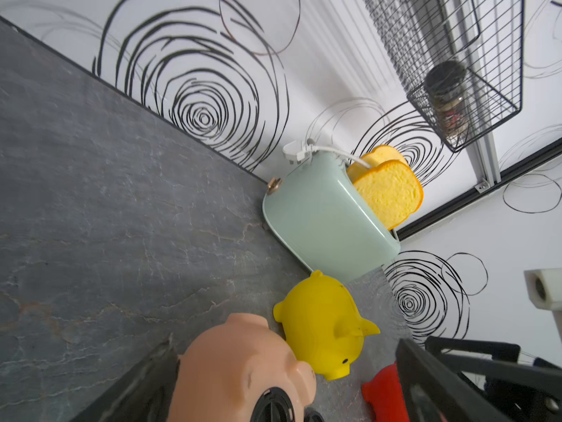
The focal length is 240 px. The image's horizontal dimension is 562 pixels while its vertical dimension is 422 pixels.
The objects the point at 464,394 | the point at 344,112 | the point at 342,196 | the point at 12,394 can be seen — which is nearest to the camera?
the point at 464,394

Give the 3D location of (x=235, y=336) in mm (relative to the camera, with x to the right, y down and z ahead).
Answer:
(-33, 86, 172)

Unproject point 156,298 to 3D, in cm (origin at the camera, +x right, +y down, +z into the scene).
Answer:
(-12.3, 8.1, 23.6)

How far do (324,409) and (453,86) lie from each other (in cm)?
41.5

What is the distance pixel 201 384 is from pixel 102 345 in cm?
10.0

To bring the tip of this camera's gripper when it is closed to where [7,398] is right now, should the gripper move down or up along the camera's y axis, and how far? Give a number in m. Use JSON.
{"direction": "down", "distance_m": 0.055}

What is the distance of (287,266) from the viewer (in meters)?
0.424

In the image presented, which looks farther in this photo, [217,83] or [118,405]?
[217,83]

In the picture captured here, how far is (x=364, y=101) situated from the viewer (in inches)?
19.09

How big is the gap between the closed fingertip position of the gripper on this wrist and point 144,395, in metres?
0.049

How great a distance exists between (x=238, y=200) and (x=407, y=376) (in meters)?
0.365

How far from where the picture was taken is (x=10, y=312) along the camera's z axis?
0.536 feet

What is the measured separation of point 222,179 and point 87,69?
9.35 inches

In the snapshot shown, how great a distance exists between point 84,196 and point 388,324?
683mm

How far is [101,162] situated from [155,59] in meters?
0.196

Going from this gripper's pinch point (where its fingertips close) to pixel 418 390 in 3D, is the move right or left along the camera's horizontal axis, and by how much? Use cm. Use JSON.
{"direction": "right", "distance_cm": 4.5}

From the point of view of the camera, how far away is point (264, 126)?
1.586 ft

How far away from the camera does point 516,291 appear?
24.56 inches

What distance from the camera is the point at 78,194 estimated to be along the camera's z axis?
23.4 cm

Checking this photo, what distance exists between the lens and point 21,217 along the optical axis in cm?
19.3

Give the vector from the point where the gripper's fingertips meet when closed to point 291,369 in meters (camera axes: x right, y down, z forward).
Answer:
(0.006, 0.060, 0.081)

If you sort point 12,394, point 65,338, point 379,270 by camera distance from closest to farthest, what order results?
point 12,394, point 65,338, point 379,270

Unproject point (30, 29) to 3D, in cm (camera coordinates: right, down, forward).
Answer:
(-32.0, -21.8, 31.1)

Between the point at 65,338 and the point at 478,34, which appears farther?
the point at 478,34

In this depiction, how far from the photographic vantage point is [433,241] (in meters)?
0.804

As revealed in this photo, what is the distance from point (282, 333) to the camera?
331 mm

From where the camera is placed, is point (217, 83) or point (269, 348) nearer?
point (269, 348)
